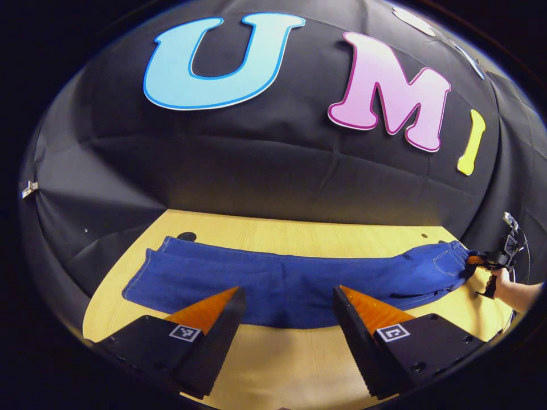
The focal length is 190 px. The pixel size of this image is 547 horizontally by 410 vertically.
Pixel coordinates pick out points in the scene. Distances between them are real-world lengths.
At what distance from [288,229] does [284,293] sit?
0.804ft

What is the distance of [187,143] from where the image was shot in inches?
14.07

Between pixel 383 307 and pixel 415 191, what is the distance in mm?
523

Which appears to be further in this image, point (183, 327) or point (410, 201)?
point (410, 201)

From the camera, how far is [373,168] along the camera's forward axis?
397mm

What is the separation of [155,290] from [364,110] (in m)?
0.58

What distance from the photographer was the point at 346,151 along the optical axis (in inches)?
14.56

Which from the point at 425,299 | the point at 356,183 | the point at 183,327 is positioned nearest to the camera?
the point at 183,327

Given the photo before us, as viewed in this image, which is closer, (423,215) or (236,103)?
(236,103)

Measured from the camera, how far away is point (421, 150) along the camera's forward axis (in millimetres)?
352

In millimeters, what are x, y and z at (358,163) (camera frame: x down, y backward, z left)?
(-115, -389, -200)

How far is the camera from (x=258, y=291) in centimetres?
29.7

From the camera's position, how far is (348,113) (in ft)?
1.01

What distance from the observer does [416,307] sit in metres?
0.23

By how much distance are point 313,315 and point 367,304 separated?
197 mm

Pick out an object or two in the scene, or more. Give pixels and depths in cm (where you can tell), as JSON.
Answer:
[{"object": "wooden table", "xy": [297, 364]}, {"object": "jeans", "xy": [292, 282], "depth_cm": 32.4}]

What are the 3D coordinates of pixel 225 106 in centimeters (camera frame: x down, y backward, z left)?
(-21.6, -29.6, 9.8)

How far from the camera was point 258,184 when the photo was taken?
0.45 metres
